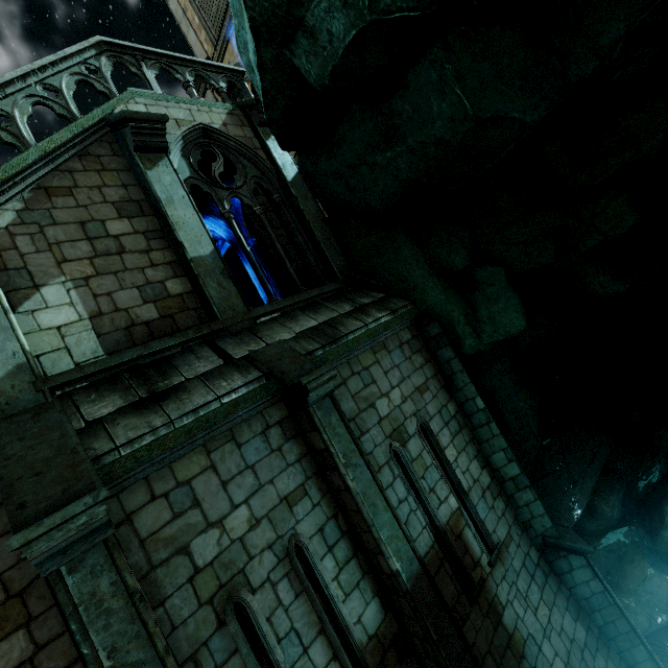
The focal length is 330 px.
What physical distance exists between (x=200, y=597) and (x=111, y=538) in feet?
4.69

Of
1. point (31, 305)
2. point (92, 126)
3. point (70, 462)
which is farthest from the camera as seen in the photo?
point (92, 126)

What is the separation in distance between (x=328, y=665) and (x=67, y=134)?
914cm

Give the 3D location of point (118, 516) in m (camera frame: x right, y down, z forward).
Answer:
(-2.42, 2.04, 3.75)

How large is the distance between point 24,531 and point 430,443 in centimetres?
629

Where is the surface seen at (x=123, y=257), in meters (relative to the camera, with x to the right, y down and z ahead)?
(-3.64, -1.33, 5.78)

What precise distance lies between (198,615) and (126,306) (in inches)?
176

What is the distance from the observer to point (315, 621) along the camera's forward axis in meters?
4.48

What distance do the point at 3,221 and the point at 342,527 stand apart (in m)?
6.90

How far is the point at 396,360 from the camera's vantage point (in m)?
7.19

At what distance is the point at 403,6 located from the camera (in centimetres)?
338

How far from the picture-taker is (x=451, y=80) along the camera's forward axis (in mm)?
3822

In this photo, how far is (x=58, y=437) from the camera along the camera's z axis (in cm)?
378

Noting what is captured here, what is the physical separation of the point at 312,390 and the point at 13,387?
145 inches

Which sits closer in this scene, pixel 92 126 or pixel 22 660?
pixel 22 660

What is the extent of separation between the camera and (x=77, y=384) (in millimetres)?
4477

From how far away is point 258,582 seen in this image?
4.27m

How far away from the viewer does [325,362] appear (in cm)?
585

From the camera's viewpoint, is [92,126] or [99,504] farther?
[92,126]

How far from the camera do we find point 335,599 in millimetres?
4719

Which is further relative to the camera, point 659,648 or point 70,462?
point 659,648

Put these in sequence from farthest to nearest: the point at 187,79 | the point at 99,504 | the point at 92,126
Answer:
the point at 187,79
the point at 92,126
the point at 99,504

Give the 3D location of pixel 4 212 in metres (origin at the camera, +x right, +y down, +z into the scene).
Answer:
(-4.97, -1.83, 5.04)
